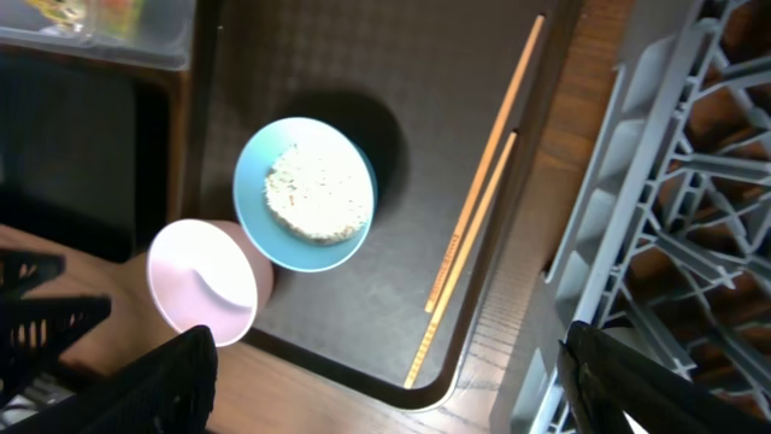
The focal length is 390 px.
How much space is there between your fingertips and the light blue bowl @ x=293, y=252? Approximately 249 mm
The rice: left or right of the hand? Left
Range to the rice? Approximately 332 mm
